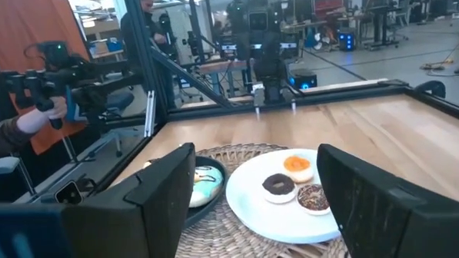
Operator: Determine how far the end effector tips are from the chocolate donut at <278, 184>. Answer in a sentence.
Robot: From the end effector fingertips to the chocolate donut at <278, 184> it is 27 cm.
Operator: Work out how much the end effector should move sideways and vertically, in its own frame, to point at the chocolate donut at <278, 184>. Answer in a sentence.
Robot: Aligning the claw with the chocolate donut at <278, 184> in the end effector's frame takes 6 cm to the right and 16 cm down.
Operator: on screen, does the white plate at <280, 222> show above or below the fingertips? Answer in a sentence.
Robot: The white plate at <280, 222> appears below the fingertips in the image.
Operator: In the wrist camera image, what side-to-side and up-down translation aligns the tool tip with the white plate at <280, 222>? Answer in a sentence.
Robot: The in-plane displacement between the gripper axis and the white plate at <280, 222> amounts to 5 cm to the right and 17 cm down.
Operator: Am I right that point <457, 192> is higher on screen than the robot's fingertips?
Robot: No.
